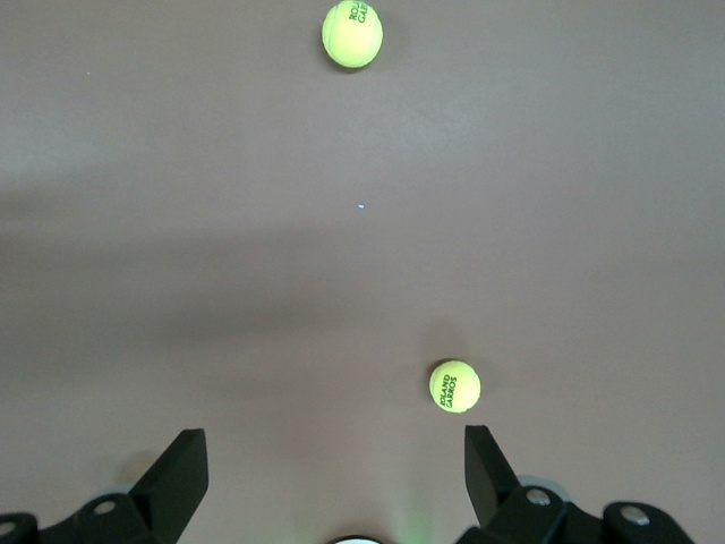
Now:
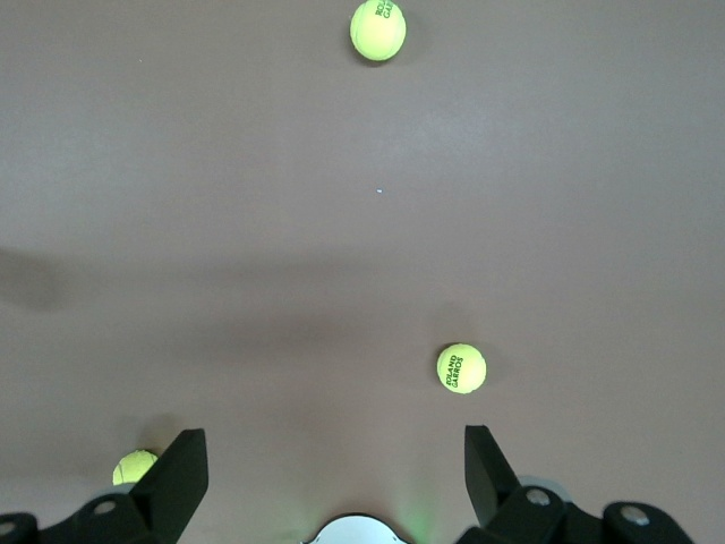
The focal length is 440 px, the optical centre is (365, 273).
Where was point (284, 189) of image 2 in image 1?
[259, 209]
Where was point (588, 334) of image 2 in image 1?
[581, 342]
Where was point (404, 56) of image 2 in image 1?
[382, 61]
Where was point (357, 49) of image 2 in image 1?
[330, 56]
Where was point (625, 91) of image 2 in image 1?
[613, 92]
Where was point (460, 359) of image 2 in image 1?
[454, 379]
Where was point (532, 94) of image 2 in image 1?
[518, 98]
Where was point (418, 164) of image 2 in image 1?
[401, 177]
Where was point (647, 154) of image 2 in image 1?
[636, 157]
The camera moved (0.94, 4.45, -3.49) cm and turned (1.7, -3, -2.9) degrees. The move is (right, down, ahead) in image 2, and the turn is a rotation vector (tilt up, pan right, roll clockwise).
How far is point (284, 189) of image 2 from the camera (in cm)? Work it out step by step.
Match in image 1: (259, 209)
Lens distortion: small
With the camera's turn undone = (259, 209) rotated by (-1.7, 3, 2.9) degrees = (286, 218)
Shift in y = 218 - 189 = 29 px
Pixels from centre = 218 - 273 = -55 px
Depth = (focal length × move down - pixels from centre × move ahead) / shift = (440 × 4.45 - (-55) × (-3.49)) / 29 = (1958 - 191.95) / 29 = 1766.05 / 29 = 60.9 cm
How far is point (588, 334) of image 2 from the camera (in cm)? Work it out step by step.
Match in image 1: (581, 342)
Lens distortion: small
With the camera's turn undone = (581, 342) rotated by (-1.7, 3, 2.9) degrees = (607, 369)
Shift in y = 369 - 334 = 35 px
Pixels from centre = 369 - 273 = 96 px
Depth = (focal length × move down - pixels from centre × move ahead) / shift = (440 × 4.45 - 96 × (-3.49)) / 35 = (1958 - (-335.04)) / 35 = 2293.04 / 35 = 65.5 cm
